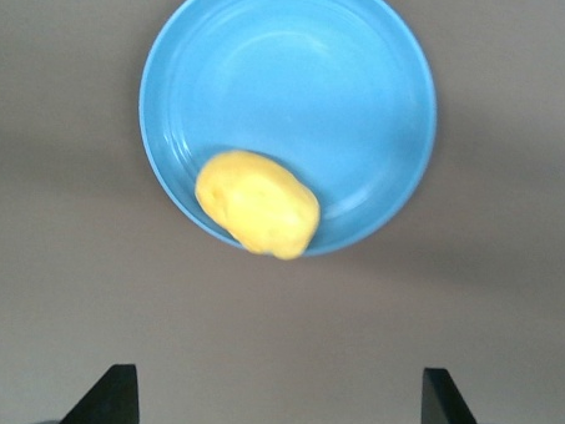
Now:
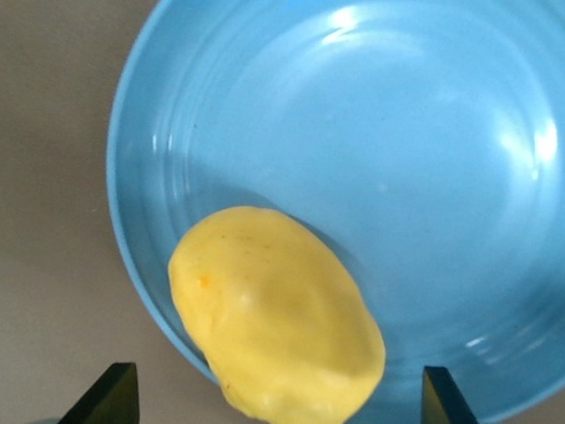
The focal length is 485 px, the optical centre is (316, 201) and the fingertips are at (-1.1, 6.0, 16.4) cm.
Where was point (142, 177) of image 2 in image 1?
[166, 157]
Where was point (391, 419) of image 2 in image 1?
[331, 238]
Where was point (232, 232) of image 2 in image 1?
[219, 167]
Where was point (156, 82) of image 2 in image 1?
[156, 107]
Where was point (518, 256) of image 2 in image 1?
[372, 130]
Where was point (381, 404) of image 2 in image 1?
[324, 233]
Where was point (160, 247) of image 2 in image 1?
[187, 188]
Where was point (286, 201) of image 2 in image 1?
[241, 143]
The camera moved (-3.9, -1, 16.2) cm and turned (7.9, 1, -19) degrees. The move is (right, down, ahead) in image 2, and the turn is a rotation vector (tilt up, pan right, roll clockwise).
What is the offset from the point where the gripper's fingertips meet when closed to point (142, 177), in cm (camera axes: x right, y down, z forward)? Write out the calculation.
In image 1: (166, 157)
Lens distortion: small
Without the rotation = (166, 157) rotated by (-7.9, -1, 19) degrees = (170, 175)
Disparity in x = 170 - 142 = 28 px
Pixels from centre = 170 - 316 = -146 px
Depth = (focal length * move right - pixels from centre * move ahead) / disparity = (485 * (-3.9) - (-146) * 16.2) / 28 = (-1891.5 - (-2365.2)) / 28 = 473.7 / 28 = 16.9 cm
Right of the camera = (x - centre x) * depth / focal length = (142 - 316) * 16.9 / 485 = -6.1 cm
Down from the camera = (y - centre y) * depth / focal length = (177 - 201) * 16.9 / 485 = -0.8 cm
From the fingertips = (right, down, depth) - fingertips = (-6.1, -0.8, 16.9) - (-1.1, 6.0, 16.4) = (-5.0, -6.8, 0.5) cm
Between the fingers? no
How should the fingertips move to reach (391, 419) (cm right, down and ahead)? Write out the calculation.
In image 1: (331, 238)
Lens distortion: small
Without the rotation = (331, 238) rotated by (-7.9, -1, 19) degrees = (299, 307)
Disparity in y = 307 - 419 = -112 px
Pixels from centre = 307 - 201 = 106 px
Depth = (focal length * move down - pixels from centre * move ahead) / disparity = (485 * (-1) - 106 * 16.2) / (-112) = (-485 - 1717.2) / (-112) = -2202.2 / (-112) = 19.7 cm
Right of the camera = (x - centre x) * depth / focal length = (391 - 316) * 19.7 / 485 = 3.0 cm
Down from the camera = (y - centre y) * depth / focal length = (419 - 201) * 19.7 / 485 = 8.9 cm
From the fingertips = (right, down, depth) - fingertips = (3.0, 8.9, 19.7) - (-1.1, 6.0, 16.4) = (4.1, 2.9, 3.3) cm
Between the fingers? no
